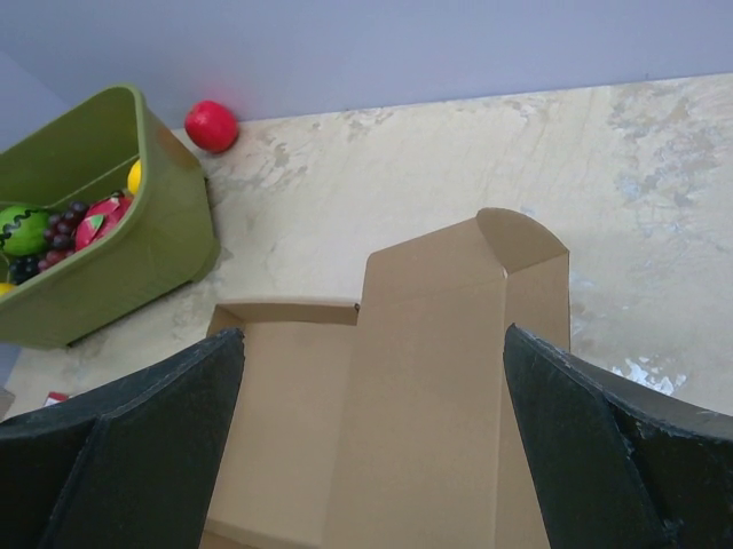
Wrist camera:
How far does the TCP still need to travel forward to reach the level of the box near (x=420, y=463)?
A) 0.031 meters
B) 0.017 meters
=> A
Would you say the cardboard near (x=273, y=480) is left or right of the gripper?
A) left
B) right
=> A
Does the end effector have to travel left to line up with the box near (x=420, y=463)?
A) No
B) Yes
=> A
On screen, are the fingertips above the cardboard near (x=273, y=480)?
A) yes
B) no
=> A
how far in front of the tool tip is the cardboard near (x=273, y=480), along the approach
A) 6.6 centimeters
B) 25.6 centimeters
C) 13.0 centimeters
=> A
